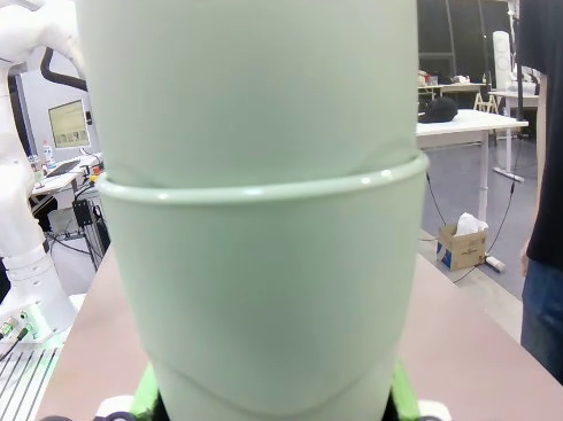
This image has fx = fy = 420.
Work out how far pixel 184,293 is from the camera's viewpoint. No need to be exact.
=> 3in.
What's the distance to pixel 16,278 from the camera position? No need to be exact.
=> 30in.
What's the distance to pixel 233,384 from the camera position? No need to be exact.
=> 3in.
